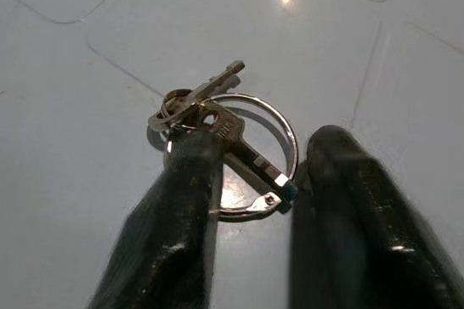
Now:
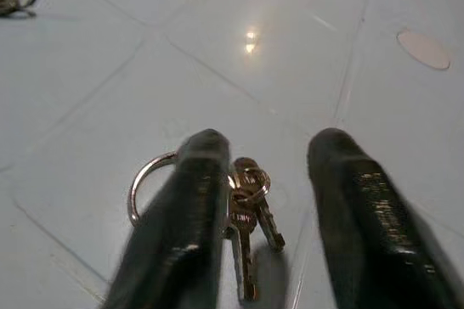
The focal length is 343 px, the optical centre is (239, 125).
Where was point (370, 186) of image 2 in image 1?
on the gripper
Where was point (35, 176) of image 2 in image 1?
[103, 26]
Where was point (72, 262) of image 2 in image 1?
[147, 93]
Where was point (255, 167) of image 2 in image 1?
moved
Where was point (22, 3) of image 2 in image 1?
out of view
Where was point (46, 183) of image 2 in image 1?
[114, 32]
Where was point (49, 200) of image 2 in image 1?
[119, 45]
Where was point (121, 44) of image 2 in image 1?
out of view
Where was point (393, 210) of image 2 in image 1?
on the gripper
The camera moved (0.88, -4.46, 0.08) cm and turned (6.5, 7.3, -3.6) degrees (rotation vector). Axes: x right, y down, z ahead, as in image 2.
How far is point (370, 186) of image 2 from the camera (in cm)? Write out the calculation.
Same point in image 1: it moves with the camera, so can't triangulate
Depth ≈ 7.0 cm
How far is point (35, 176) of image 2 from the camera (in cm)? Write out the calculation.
Same point in image 1: (103, 26)
Lens distortion: small
Corrected for the turn = (103, 26) rotated by (-6.5, -7.3, 3.6) degrees = (60, 53)
Parallax in y = 53 - 176 = -123 px
Pixels from centre = 53 - 125 = -72 px
Depth = (focal length · move down - pixels from centre · move ahead) / parallax = (343 · (-4.46) - (-72) · 0.08) / (-123) = (-1529.78 - (-5.76)) / (-123) = -1524.02 / (-123) = 12.4 cm
